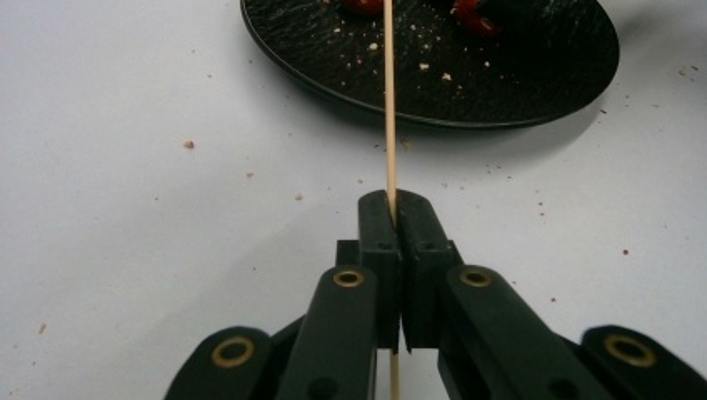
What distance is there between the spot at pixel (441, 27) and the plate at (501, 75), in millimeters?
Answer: 51 millimeters
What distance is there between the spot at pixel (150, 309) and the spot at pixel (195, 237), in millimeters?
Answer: 28 millimeters
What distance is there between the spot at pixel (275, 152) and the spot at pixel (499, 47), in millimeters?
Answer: 141 millimeters
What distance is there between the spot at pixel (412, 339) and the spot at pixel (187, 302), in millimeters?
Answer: 82 millimeters
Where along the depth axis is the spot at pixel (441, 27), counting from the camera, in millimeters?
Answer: 211 millimeters
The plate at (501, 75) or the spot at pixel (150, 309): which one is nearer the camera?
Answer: the spot at pixel (150, 309)
